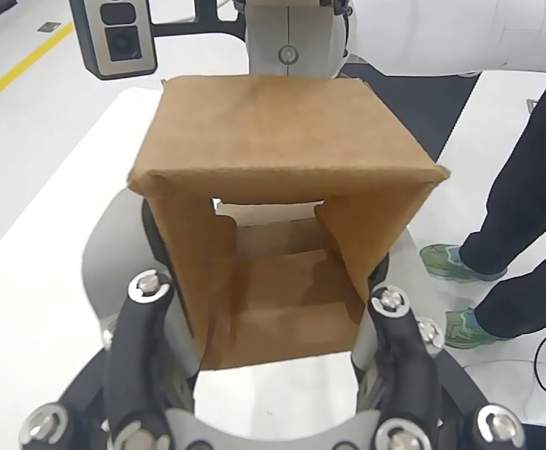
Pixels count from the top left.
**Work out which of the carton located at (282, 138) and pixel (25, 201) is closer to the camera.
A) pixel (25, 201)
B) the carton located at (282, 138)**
B

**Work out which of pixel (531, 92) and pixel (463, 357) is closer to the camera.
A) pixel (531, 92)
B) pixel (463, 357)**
B

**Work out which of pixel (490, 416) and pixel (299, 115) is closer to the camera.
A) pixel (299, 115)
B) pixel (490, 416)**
B

